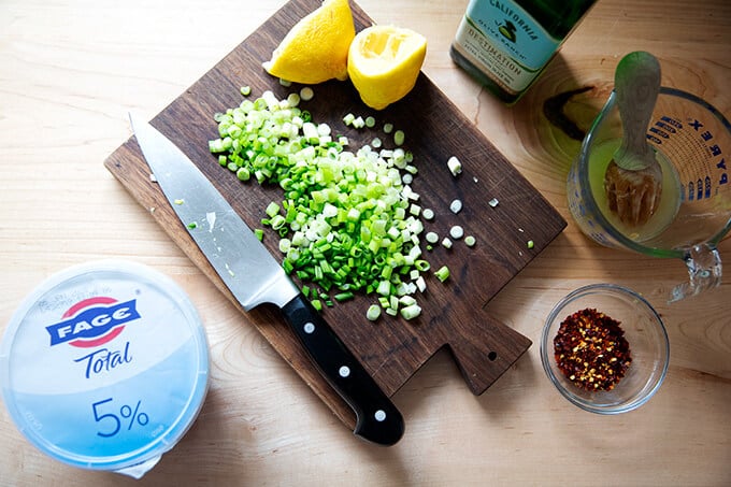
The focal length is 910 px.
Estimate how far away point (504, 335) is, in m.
0.588
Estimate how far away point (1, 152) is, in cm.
60.6
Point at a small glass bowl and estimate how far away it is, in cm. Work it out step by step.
Location: (635, 335)
Edge pixels: (589, 286), (635, 407)
Apparent size = √((635 − 589)² + (407 − 286)²) = 129 px
Actual size ≈ 8.7 cm
Distance from the camera = focal length × actual size ÷ apparent size = 910 × 8.7 ÷ 129 = 61.4 cm
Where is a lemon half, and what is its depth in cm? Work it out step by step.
Location: (385, 63)
Edge pixels: (363, 102), (406, 29)
Apparent size = √((406 − 363)² + (102 − 29)²) = 85 px
Actual size ≈ 5.3 cm
Distance from the camera = focal length × actual size ÷ apparent size = 910 × 5.3 ÷ 85 = 56.7 cm
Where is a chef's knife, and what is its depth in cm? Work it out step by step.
Location: (262, 282)
Edge pixels: (130, 114), (398, 440)
Apparent size = √((398 − 130)² + (440 − 114)²) = 422 px
Actual size ≈ 26.6 cm
Distance from the camera = focal length × actual size ÷ apparent size = 910 × 26.6 ÷ 422 = 57.4 cm
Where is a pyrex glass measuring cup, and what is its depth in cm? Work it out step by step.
Location: (681, 195)
Edge pixels: (614, 94), (696, 291)
Apparent size = √((696 − 614)² + (291 − 94)²) = 213 px
Actual size ≈ 13.9 cm
Distance from the camera = focal length × actual size ÷ apparent size = 910 × 13.9 ÷ 213 = 59.4 cm
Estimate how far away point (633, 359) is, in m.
0.605
